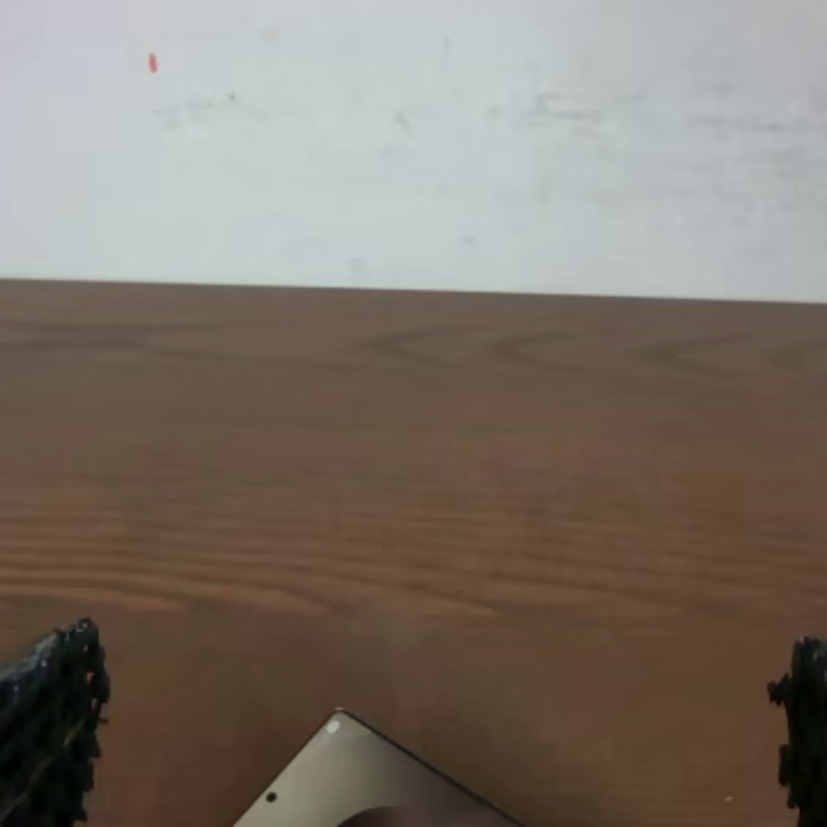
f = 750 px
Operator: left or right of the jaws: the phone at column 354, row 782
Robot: Left.
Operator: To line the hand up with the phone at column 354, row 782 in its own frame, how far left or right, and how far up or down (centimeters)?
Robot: Left by 3.5cm; down by 14.5cm.
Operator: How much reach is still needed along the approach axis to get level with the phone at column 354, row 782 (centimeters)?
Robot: 9.6cm.
